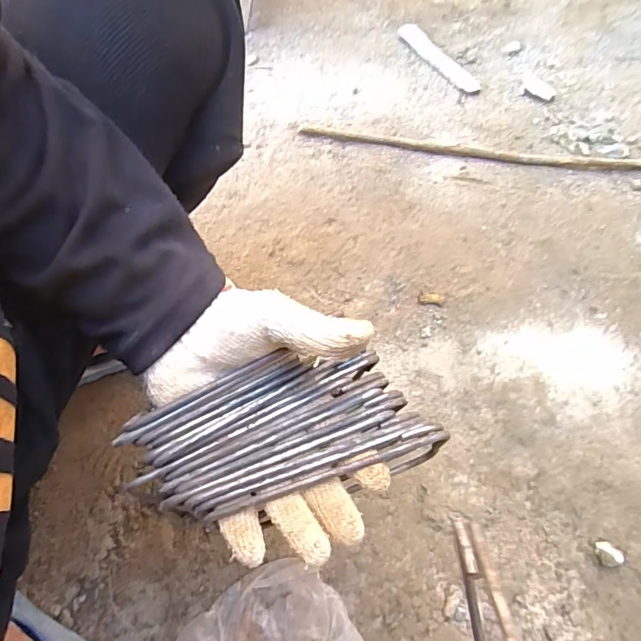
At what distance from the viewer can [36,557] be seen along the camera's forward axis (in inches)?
16.59

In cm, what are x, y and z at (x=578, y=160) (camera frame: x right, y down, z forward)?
(33.3, -20.7, 63.7)

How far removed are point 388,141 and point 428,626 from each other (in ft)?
1.81

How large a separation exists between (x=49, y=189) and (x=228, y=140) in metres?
0.14

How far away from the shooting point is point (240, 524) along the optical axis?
10.13 inches

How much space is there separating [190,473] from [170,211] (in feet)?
0.51

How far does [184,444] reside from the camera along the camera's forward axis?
0.27 meters

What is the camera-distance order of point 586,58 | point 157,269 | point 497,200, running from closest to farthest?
point 157,269 → point 497,200 → point 586,58

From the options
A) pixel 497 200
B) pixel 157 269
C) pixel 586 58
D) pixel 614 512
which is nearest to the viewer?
pixel 157 269

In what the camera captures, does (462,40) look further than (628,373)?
Yes

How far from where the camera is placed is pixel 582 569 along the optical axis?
0.47m

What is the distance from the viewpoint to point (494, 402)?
529mm

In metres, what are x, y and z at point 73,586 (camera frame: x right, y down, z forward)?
(-0.234, 0.251, 0.438)

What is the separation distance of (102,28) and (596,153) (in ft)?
2.00

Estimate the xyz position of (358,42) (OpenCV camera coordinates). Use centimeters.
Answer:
(5.4, -40.3, 70.1)

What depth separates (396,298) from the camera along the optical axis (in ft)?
1.87

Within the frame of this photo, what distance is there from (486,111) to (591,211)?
0.625 ft

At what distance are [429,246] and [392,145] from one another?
5.97 inches

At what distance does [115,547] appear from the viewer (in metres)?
0.46

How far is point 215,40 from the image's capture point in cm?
29.8

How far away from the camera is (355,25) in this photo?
0.71 metres

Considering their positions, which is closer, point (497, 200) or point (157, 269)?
point (157, 269)
